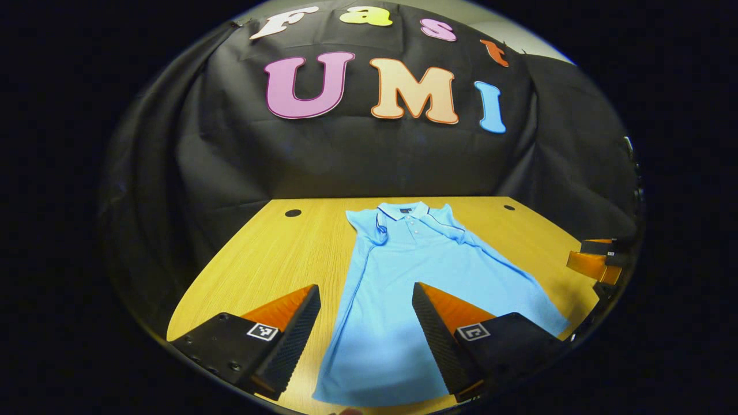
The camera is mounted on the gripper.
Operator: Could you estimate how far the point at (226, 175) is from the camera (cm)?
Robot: 51.0 cm.
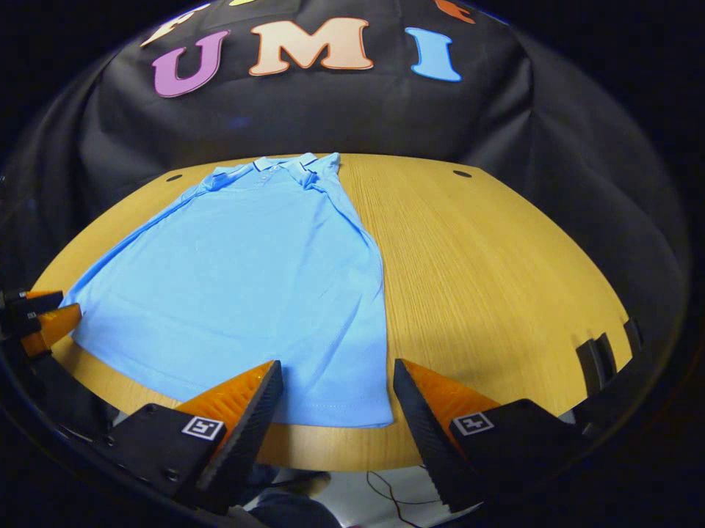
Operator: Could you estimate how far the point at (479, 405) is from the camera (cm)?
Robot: 8.0 cm.
